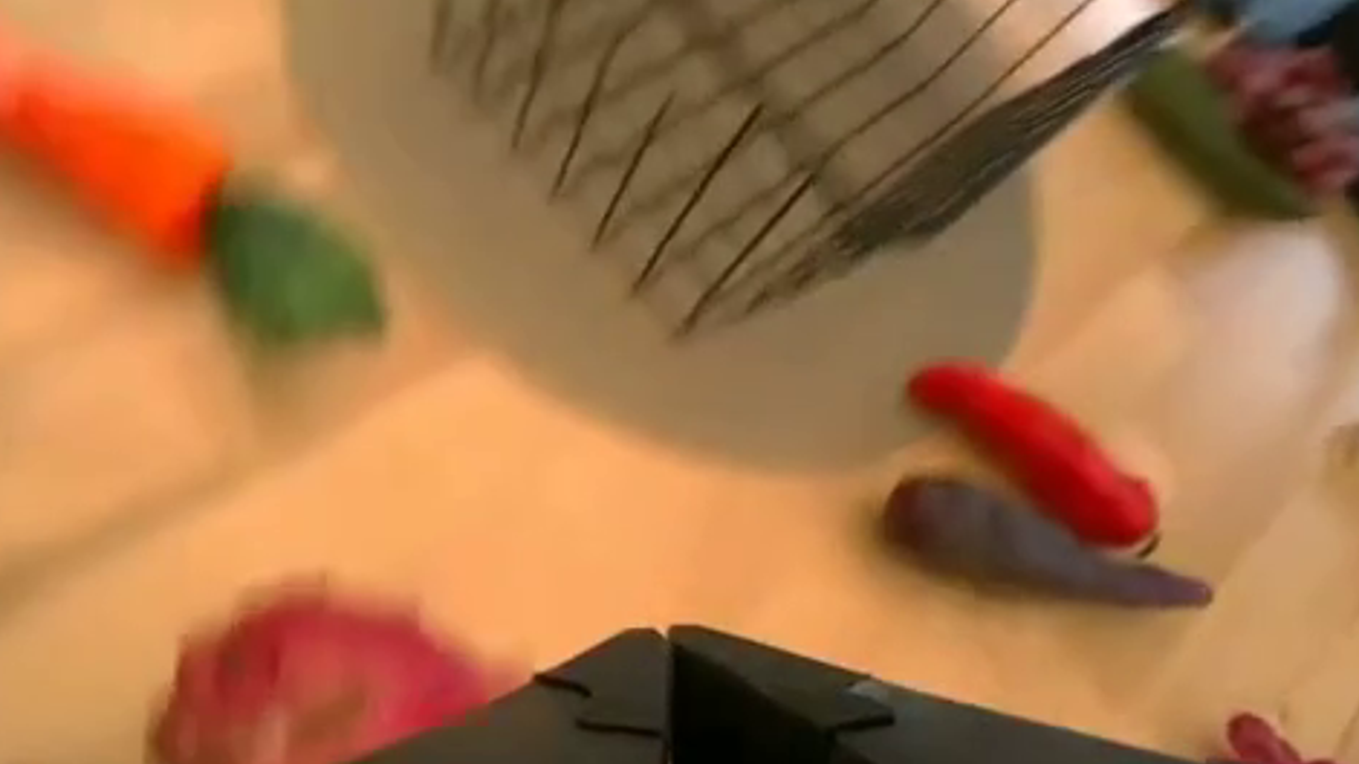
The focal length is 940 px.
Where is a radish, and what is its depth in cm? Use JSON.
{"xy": [293, 695], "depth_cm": 20.9}
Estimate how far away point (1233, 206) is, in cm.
54.5
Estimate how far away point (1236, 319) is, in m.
0.516
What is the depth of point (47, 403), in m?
0.291
